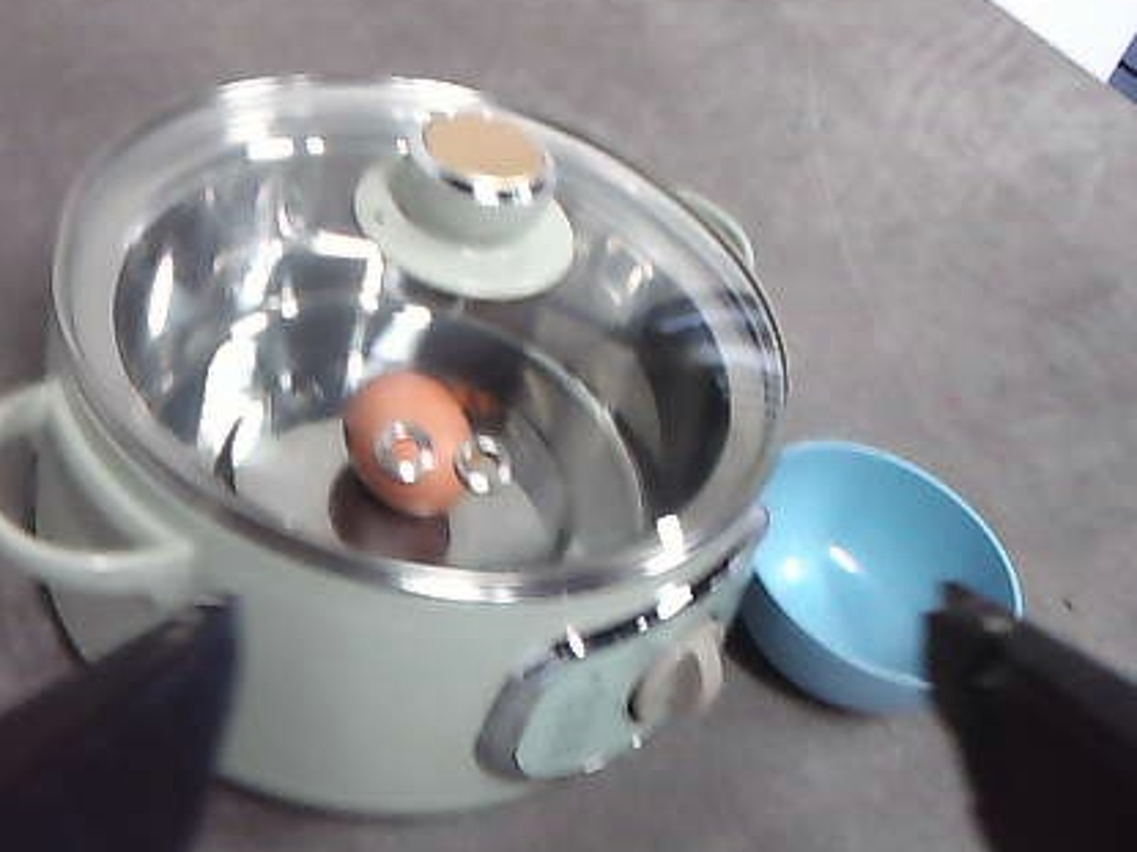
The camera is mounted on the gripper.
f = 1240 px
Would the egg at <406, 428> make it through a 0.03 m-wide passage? No
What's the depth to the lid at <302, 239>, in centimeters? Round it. 46 cm
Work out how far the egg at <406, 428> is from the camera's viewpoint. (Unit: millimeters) 424 mm
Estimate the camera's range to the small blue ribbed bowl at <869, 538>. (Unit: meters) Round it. 0.53 m
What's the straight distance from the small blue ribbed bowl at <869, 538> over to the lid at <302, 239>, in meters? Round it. 0.27 m
